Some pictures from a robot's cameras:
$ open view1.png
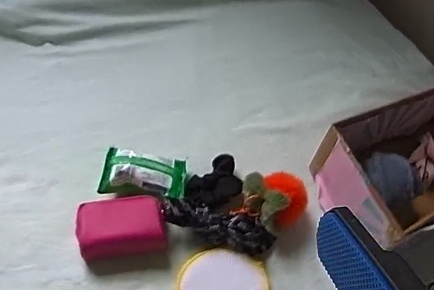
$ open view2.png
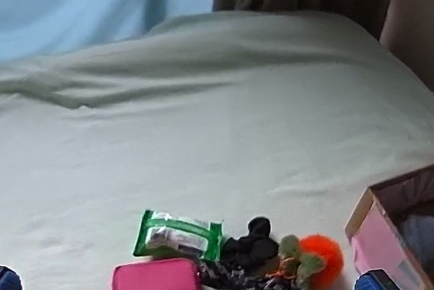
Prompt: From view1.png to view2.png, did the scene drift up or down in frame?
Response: Down

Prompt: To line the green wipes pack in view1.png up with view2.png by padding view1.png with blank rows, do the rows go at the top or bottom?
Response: Top

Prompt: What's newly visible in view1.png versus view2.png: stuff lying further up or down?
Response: Down

